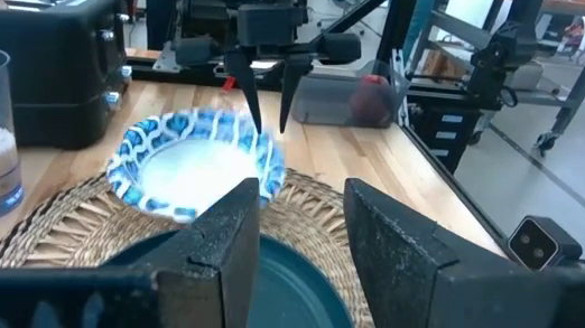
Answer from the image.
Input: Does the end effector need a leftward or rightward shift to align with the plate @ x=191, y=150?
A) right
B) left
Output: B)
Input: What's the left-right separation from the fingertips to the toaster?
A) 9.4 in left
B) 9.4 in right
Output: A)
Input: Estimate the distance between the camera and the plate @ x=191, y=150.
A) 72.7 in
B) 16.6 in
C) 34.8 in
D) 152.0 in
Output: B)
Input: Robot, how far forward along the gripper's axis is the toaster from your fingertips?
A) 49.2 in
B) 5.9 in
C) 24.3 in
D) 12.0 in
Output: D)
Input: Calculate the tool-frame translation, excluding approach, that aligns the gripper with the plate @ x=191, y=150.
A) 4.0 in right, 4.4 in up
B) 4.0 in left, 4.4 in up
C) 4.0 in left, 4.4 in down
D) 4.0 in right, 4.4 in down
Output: C)
